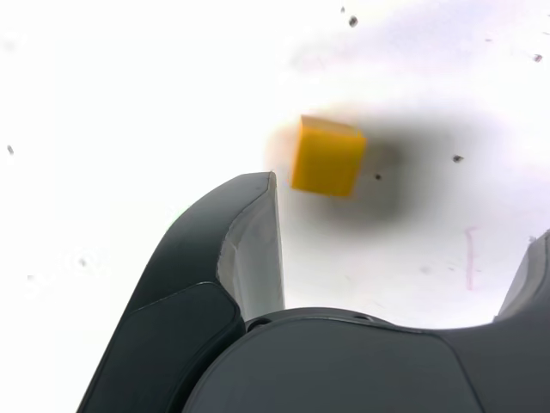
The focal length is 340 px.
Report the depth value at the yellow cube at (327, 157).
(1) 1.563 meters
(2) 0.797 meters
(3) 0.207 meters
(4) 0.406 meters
3
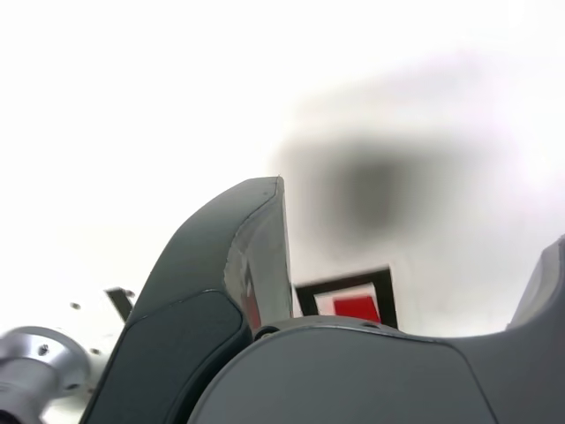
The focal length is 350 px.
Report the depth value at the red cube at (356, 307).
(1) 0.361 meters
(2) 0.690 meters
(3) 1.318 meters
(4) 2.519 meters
1
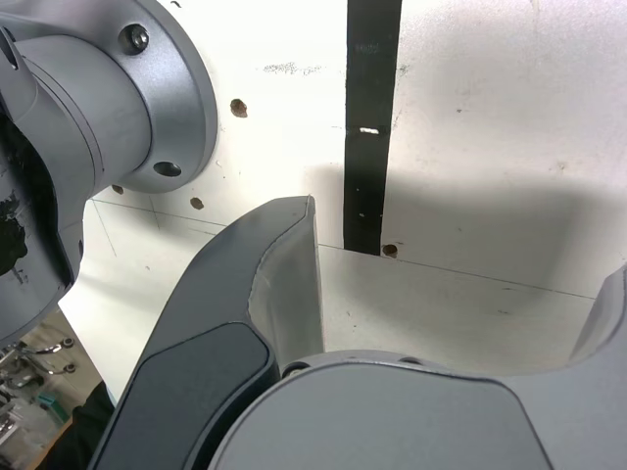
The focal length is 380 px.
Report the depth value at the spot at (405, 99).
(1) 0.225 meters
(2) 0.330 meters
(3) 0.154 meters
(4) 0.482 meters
3
